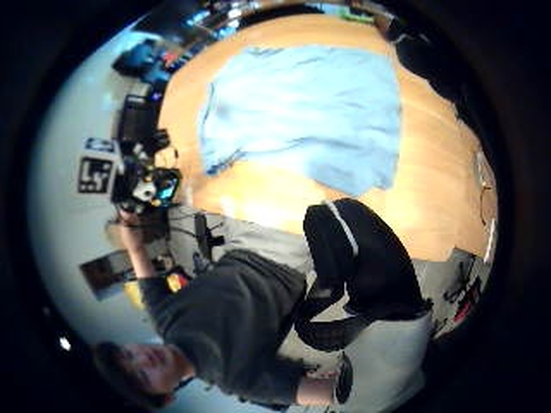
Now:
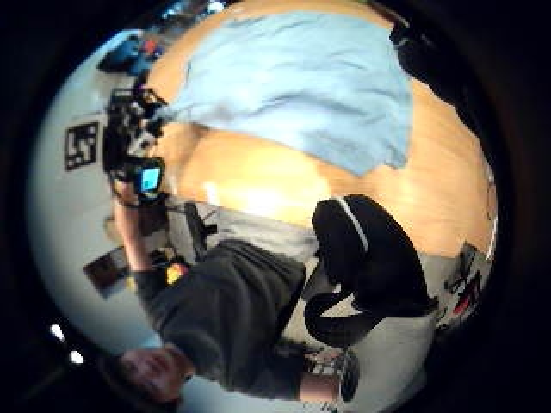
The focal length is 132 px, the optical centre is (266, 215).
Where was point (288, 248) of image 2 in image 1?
[291, 259]
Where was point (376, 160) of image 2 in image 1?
[368, 185]
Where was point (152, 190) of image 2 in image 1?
[166, 198]
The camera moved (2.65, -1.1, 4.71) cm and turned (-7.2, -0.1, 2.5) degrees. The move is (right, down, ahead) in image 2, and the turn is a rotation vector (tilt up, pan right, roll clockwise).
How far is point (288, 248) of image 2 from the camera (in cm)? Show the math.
Match in image 1: (291, 259)
Lens distortion: small
Corrected for the turn = (291, 259) rotated by (7.2, 0.1, -2.5) degrees = (292, 240)
Disparity in y = 240 − 248 = -8 px, too small to triangulate
Estimated depth ≈ 43.4 cm
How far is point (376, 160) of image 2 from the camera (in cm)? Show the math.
Match in image 1: (368, 185)
Lens distortion: too large to triangulate
Estimated depth ≈ 14.3 cm
